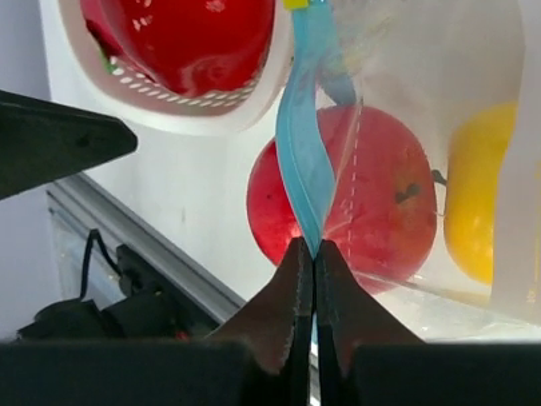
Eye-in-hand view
- What's the front-to-back distance from the spot at pixel (538, 222) to the spot at pixel (438, 62), relative to the camera (cm)?
- 7.9 centimetres
- the camera and the spot at pixel (83, 246) more than 40 centimetres apart? True or false?
- true
- So how far away from us is the spot at pixel (361, 381) in this picture (cm)?
- 3.3 centimetres
- In this picture, how far from the camera is the spot at pixel (115, 294) (cm)?
- 68.6 centimetres
- What distance is the spot at pixel (110, 213) from the camera at (cm)?
- 63.5 centimetres
- Along the viewing direction, how far away is the spot at pixel (148, 297) (cm)?
- 56.4 centimetres
